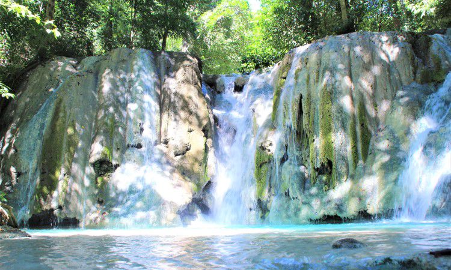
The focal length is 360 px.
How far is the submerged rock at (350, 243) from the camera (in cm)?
368.8
